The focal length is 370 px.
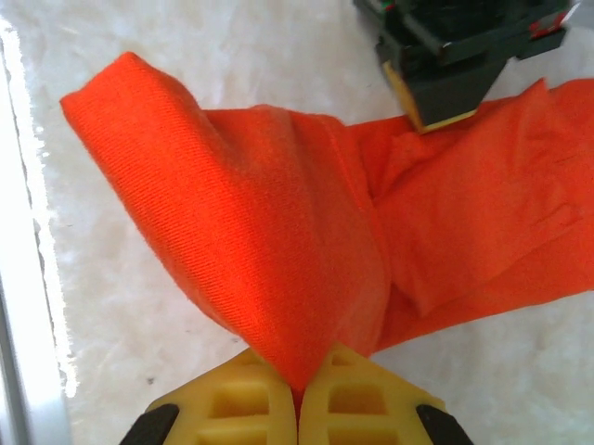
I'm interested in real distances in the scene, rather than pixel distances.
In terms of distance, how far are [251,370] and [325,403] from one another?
0.02m

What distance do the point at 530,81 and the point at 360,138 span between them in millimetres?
163

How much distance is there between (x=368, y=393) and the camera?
2.78 inches

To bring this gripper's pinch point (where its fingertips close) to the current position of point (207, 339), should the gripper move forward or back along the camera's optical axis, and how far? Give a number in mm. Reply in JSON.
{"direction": "forward", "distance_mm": 138}

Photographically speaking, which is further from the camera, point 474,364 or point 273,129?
point 474,364

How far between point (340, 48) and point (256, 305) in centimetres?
22.6

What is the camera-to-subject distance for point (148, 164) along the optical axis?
2.48 inches

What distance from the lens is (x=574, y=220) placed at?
287 millimetres

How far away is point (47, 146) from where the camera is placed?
0.20 metres

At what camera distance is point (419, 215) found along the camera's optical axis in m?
0.25

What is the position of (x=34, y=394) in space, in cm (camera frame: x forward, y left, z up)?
(20.5, 14.9, -9.5)

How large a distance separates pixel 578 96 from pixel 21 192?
389 mm

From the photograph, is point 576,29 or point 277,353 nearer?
point 277,353

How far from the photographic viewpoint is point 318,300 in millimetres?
78

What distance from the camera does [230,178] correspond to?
2.63 inches

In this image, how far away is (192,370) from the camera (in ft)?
0.75

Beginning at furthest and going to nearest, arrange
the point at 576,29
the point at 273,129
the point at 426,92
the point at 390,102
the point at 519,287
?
the point at 576,29, the point at 519,287, the point at 390,102, the point at 426,92, the point at 273,129

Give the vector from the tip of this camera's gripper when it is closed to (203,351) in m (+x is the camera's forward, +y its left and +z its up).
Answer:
(0.138, 0.060, -0.044)

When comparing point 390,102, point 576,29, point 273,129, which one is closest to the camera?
point 273,129

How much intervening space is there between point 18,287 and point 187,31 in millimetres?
175

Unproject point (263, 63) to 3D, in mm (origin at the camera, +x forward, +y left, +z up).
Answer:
(231, 22, 104)

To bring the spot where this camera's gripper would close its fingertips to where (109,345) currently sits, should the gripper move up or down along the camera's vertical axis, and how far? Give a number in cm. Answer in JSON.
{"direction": "down", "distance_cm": 3.5}

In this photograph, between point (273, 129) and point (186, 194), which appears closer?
point (186, 194)

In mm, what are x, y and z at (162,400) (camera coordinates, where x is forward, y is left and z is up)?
(65, 24, -31)

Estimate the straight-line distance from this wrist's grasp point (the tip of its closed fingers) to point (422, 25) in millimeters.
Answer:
156

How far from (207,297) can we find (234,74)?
0.632 ft

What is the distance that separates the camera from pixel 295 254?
0.243ft
